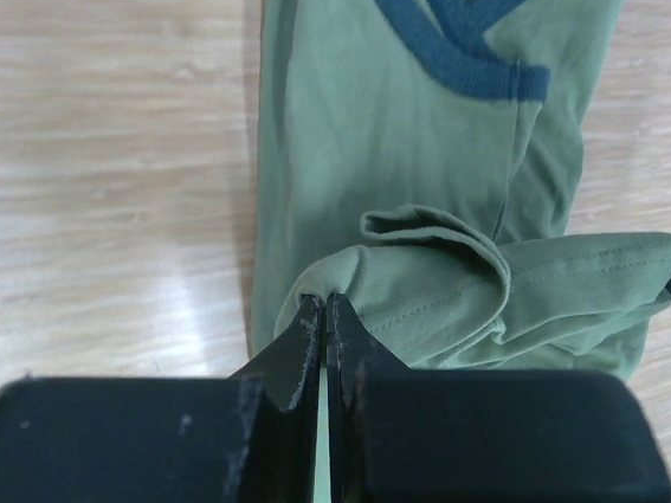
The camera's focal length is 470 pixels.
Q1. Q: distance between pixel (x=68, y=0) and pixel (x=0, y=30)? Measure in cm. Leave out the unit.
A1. 2.5

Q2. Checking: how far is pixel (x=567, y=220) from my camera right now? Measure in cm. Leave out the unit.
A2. 26.4

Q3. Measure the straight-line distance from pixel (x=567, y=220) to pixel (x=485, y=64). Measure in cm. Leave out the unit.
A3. 10.4

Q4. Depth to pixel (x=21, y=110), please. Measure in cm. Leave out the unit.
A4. 16.7

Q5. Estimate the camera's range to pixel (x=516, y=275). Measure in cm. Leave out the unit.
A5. 18.6

